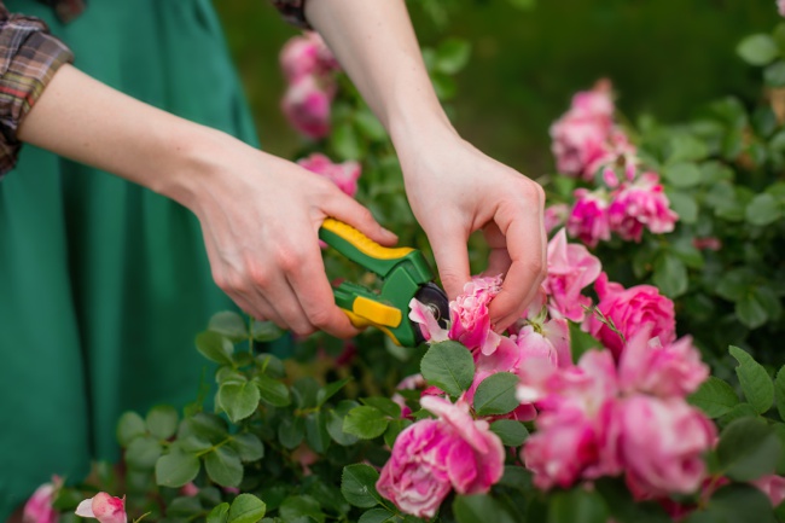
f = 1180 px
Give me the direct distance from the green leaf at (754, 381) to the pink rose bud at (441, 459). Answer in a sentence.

My estimate is 23.8 cm.

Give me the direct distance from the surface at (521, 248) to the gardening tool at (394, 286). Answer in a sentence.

My estimate is 12.1 cm.

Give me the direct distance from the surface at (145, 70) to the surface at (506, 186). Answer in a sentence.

My estimate is 52.5 cm.

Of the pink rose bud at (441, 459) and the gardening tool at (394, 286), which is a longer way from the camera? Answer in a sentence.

The gardening tool is further away.

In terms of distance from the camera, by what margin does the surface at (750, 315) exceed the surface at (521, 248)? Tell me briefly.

About 17.4 cm.

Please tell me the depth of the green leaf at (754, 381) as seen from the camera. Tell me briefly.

Estimated at 85.6 cm.

